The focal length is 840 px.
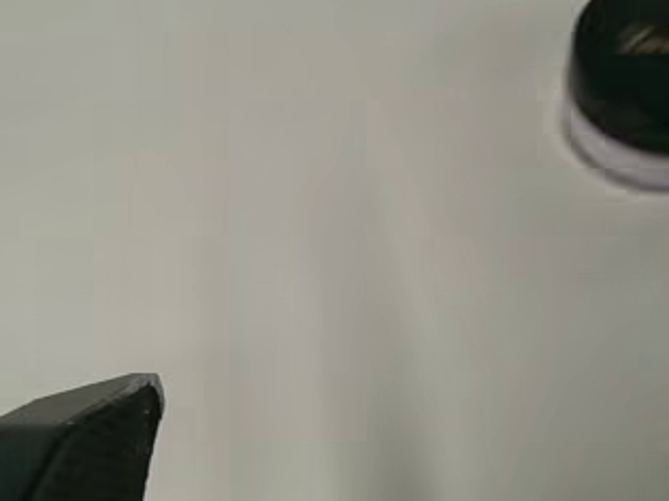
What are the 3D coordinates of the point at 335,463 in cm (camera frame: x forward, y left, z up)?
(18.0, 0.0, -4.6)

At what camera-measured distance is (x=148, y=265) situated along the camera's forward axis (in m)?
0.217

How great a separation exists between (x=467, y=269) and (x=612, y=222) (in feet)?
0.123

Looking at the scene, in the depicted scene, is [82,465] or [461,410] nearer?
[82,465]

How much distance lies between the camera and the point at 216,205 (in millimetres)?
225

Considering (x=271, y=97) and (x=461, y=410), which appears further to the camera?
(x=271, y=97)

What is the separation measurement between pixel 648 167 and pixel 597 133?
15mm

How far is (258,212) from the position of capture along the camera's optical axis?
0.222m

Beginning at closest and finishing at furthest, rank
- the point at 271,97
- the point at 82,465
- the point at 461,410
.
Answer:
the point at 82,465
the point at 461,410
the point at 271,97

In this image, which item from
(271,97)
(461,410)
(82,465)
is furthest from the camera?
(271,97)

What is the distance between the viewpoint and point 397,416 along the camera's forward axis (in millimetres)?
184

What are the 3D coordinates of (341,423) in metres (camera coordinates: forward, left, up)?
(0.186, -0.002, -0.038)

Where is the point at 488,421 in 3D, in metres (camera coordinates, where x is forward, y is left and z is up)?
(0.181, -0.034, -0.037)

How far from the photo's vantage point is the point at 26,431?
0.073 metres

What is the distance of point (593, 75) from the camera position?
0.670 ft

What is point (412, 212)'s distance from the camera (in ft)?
0.704

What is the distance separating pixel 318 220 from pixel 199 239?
0.102 ft

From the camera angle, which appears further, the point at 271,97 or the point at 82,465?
the point at 271,97

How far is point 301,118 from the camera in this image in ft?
0.781

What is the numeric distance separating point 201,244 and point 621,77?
0.111 m

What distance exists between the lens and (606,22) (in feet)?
0.691

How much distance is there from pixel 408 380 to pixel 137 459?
0.345 feet
